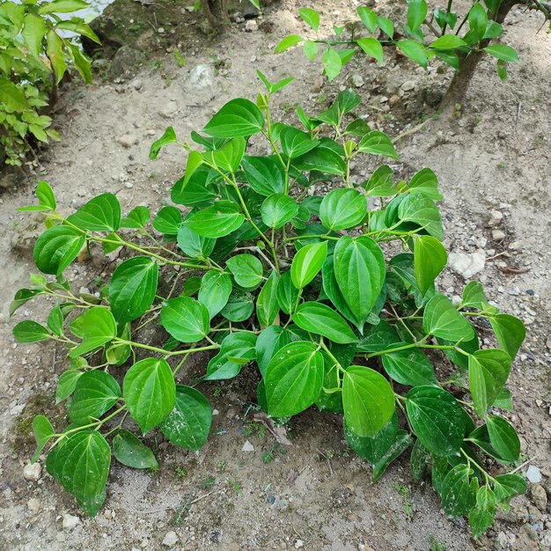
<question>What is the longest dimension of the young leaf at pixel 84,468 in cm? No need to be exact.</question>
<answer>11 centimetres</answer>
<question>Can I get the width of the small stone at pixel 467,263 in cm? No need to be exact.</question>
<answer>6 centimetres</answer>
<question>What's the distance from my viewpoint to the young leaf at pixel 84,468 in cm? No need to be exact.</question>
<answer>74 centimetres</answer>
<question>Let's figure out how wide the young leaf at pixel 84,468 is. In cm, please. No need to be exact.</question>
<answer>7 centimetres</answer>
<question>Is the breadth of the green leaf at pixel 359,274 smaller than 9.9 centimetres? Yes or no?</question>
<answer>yes</answer>
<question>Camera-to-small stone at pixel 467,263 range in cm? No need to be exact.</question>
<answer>96 centimetres</answer>
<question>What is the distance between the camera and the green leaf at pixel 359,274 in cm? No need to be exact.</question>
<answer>71 centimetres</answer>
